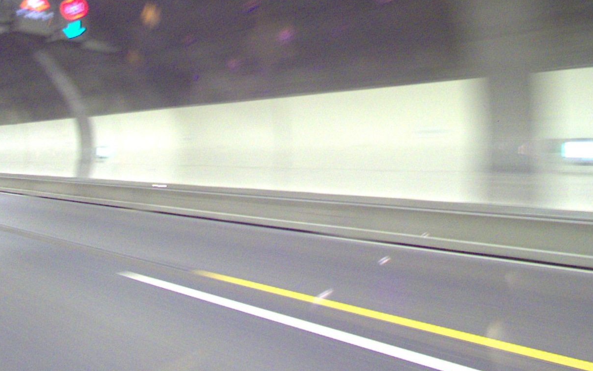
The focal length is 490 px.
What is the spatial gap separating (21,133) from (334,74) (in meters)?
22.9

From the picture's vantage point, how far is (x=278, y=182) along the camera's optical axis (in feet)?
52.2

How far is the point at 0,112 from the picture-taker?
2923cm

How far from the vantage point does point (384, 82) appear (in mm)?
13235

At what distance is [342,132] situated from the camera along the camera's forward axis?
1450cm

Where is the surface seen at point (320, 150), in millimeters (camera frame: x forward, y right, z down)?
(15020, 739, -1048)

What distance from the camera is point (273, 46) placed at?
47.9ft

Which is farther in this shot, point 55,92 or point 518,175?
point 55,92

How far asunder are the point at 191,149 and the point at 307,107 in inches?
233

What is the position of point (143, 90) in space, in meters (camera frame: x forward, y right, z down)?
(19.66, -6.33, -3.81)

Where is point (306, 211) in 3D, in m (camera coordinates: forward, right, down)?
(8.54, 0.16, 0.43)

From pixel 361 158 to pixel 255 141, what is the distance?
13.9 ft

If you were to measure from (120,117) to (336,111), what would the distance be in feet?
38.0

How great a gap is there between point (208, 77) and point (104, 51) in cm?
542

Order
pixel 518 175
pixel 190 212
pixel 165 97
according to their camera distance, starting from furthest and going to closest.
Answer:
pixel 165 97 > pixel 518 175 > pixel 190 212

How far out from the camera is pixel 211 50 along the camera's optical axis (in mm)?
16101

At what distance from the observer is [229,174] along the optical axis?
17.4m

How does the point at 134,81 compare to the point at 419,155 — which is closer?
the point at 419,155

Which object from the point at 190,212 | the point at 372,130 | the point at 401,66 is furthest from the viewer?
the point at 372,130

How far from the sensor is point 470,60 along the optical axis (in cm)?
1169

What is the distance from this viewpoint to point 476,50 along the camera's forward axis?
1152 cm

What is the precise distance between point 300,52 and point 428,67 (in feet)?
12.7

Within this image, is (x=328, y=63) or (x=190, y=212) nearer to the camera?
(x=190, y=212)
